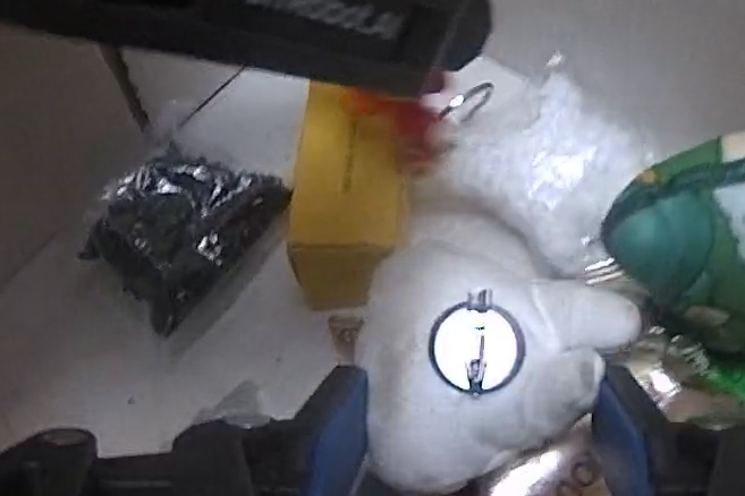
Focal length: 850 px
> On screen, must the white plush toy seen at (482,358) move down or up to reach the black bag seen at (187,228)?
up
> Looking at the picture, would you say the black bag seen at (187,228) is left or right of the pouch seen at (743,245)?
left
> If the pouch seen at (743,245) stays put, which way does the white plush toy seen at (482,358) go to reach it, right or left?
right
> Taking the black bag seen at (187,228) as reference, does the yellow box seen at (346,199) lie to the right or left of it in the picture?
right
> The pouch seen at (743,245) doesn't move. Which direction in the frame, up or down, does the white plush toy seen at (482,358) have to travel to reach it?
up
